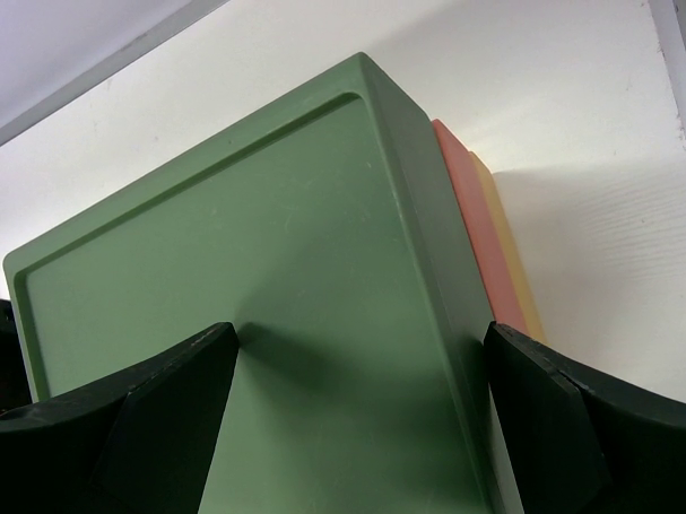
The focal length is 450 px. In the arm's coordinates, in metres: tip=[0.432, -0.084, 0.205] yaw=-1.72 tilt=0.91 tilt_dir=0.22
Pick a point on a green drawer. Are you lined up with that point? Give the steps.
Green drawer: at (307, 228)
Going straight down, the gripper lands at: (357, 331)
Gap right in the picture ≈ -0.009 m
Gap up in the picture ≈ 0.033 m
Picture right, in the arm's axes = (cos(yaw), sin(yaw)) = (cos(-1.72), sin(-1.72)) = (-0.149, -0.989)
Picture up, in the arm's axes = (-sin(yaw), cos(yaw)) = (0.989, -0.149)
Move = gap right · picture right + gap up · picture up = -0.009 · (-0.149, -0.989) + 0.033 · (0.989, -0.149) = (0.034, 0.004) m
Goal = tip + move = (0.432, -0.084) + (0.034, 0.004) = (0.466, -0.080) m
Distance to move = √(0.034² + 0.004²) = 0.034 m
Lined up (within 0.02 m)? 0.034 ≥ 0.02, so no
